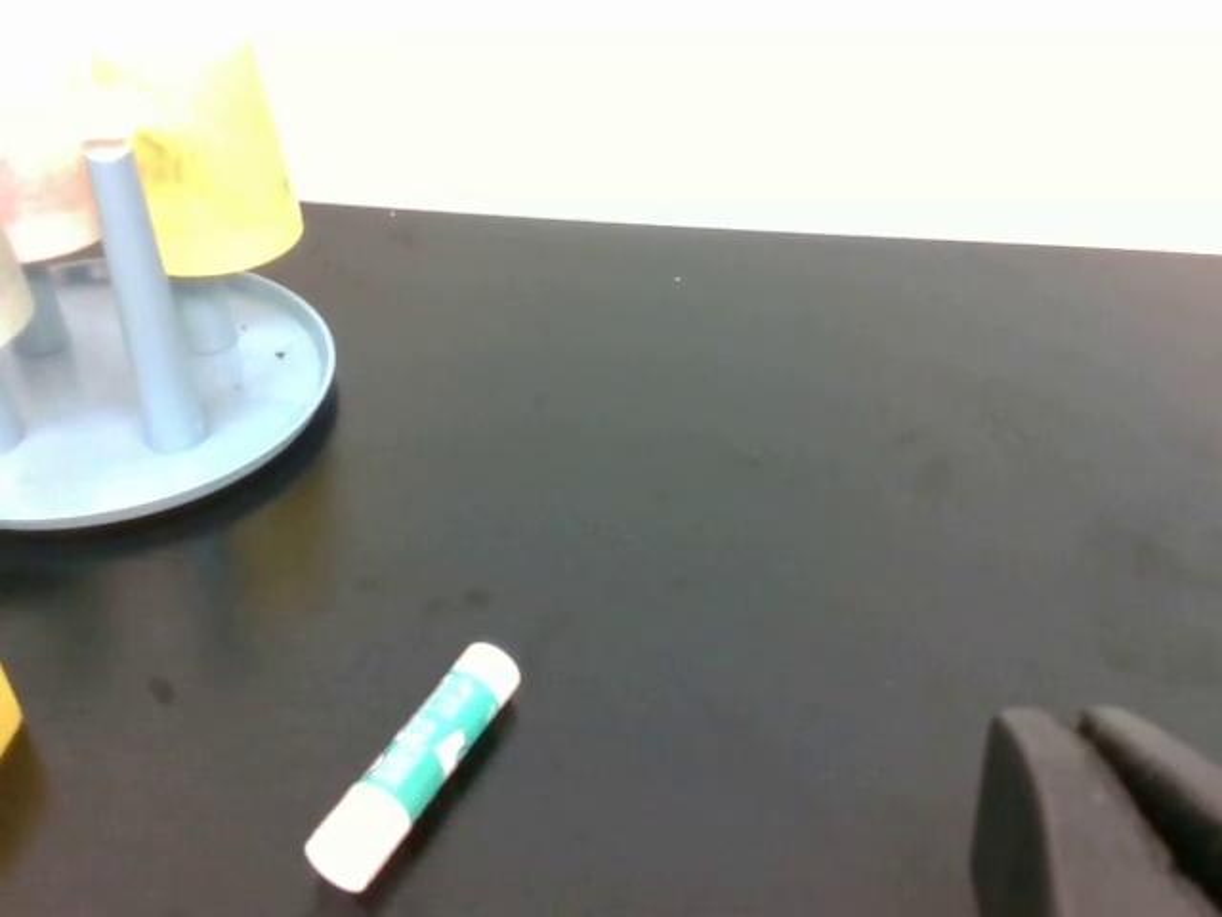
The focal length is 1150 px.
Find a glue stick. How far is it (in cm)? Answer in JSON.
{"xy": [354, 841], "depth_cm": 31.9}
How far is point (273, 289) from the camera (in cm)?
54.5
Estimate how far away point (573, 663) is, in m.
0.39
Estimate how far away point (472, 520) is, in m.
0.45
